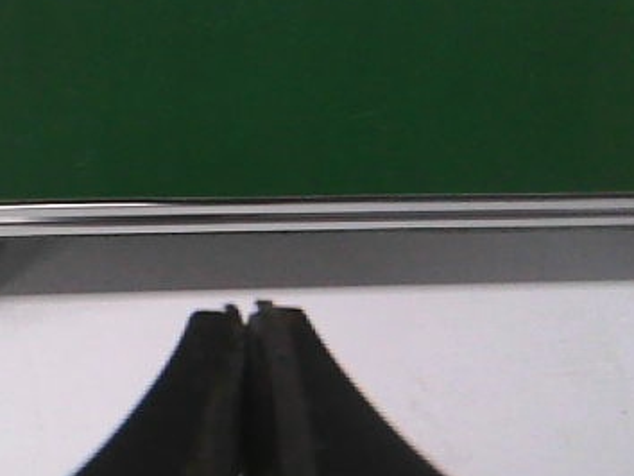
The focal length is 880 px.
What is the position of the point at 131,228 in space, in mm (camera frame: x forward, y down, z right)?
(330, -4, -70)

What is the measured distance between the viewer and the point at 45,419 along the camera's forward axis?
13.55 inches

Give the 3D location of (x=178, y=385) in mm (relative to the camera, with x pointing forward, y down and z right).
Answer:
(97, 16, -15)

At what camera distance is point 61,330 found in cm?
36.4

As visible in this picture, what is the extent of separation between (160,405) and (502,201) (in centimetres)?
27.7

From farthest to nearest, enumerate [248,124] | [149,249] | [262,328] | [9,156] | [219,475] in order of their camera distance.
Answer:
[149,249], [248,124], [9,156], [262,328], [219,475]

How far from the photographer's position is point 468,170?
354 millimetres

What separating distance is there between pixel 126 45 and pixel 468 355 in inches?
7.80

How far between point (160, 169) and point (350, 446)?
10.24 inches

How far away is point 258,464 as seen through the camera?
0.101m

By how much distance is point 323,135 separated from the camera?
352 mm

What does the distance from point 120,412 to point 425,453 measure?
0.123m

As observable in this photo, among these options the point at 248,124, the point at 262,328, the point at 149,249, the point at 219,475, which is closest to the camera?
the point at 219,475

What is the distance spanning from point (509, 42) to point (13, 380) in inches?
10.12

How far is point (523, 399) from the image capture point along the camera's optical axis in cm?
38.6

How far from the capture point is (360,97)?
36.5cm

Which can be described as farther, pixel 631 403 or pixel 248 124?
pixel 631 403

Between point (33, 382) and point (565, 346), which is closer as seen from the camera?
point (33, 382)

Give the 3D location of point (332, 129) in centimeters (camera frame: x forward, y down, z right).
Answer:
(35.4, -4.4, 0.6)

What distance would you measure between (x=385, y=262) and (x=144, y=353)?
4.66 inches

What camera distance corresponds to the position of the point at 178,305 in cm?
38.1

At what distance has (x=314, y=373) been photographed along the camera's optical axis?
9.7 cm
